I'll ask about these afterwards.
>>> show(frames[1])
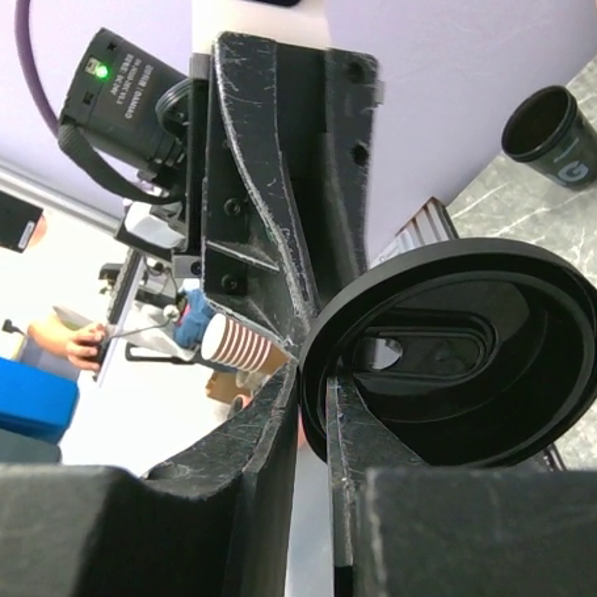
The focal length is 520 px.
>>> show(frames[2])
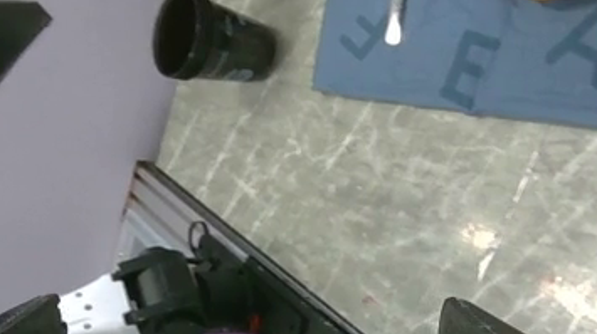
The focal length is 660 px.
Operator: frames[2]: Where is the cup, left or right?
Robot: Left.
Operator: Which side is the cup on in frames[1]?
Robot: Right.
